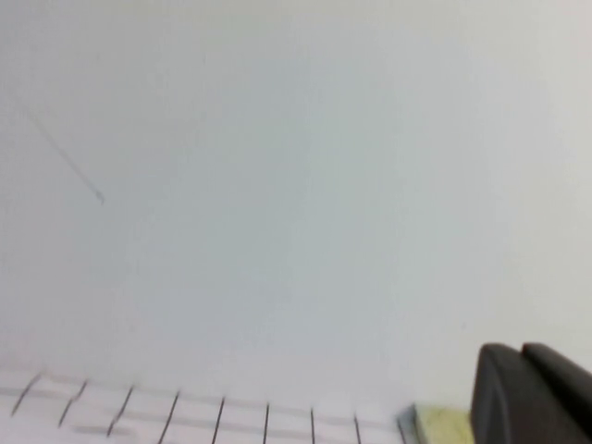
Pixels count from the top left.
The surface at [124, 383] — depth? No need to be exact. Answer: About 58 centimetres
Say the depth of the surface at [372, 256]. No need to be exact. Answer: About 56 centimetres
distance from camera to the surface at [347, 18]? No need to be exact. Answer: About 48 centimetres
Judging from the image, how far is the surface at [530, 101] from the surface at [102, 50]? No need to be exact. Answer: About 38 centimetres
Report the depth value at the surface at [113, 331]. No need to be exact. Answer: About 57 centimetres
